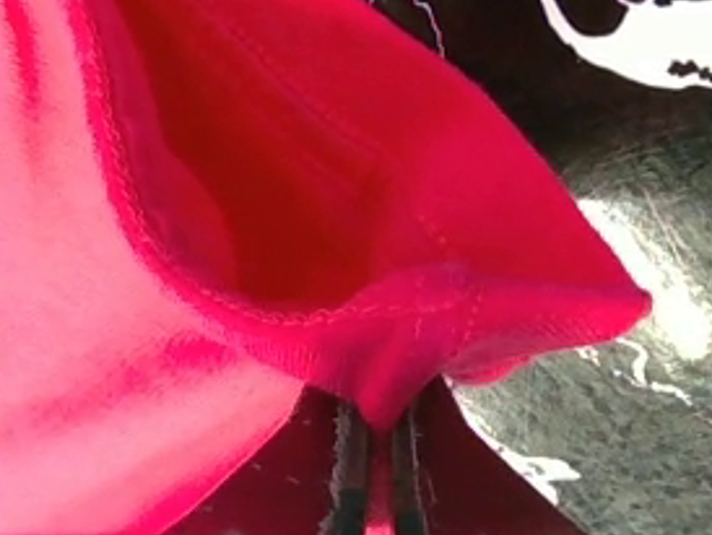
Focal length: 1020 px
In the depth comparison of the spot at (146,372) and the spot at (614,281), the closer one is the spot at (614,281).
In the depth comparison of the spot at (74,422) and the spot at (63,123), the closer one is the spot at (63,123).
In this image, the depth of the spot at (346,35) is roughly 0.154 m.
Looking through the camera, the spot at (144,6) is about 0.160 m away.
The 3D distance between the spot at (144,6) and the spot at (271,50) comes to 0.022 m.
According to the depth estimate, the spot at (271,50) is 0.156 m from the camera.
